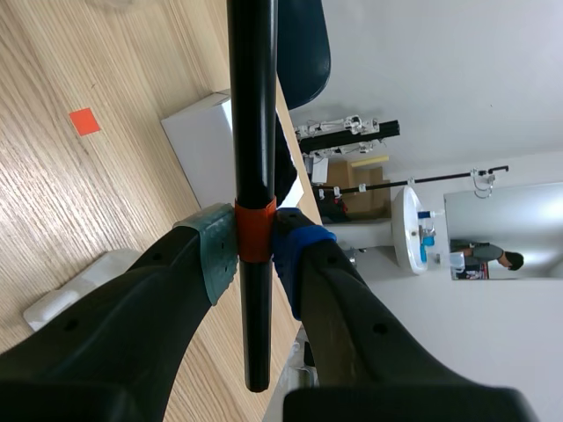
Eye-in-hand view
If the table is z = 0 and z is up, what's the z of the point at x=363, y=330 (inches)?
Approx. 9.6 in.
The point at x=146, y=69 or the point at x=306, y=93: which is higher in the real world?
The point at x=306, y=93.
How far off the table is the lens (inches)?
Approx. 10.3 in.
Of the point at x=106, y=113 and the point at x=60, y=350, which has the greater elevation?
The point at x=60, y=350.
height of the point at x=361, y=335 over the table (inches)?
Approx. 9.6 in.
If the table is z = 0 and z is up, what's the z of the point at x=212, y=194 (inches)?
Approx. 1.0 in.
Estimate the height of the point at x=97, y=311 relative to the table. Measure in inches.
Approx. 7.8 in.
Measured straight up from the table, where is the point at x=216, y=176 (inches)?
Approx. 1.6 in.
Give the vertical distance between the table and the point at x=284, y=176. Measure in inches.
Approx. 3.4 in.
